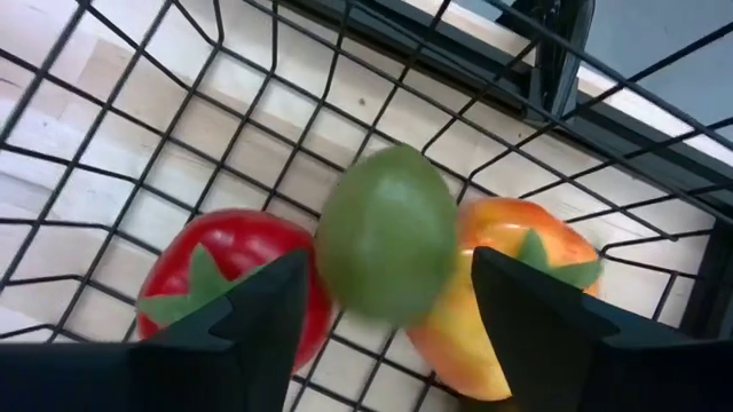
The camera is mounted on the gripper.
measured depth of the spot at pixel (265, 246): 131 millimetres.
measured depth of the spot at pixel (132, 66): 143 millimetres.
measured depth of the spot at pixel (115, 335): 173 millimetres.
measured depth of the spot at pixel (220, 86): 182 millimetres.
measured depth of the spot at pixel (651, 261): 205 millimetres.
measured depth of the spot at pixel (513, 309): 83 millimetres.
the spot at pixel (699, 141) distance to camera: 201 millimetres.
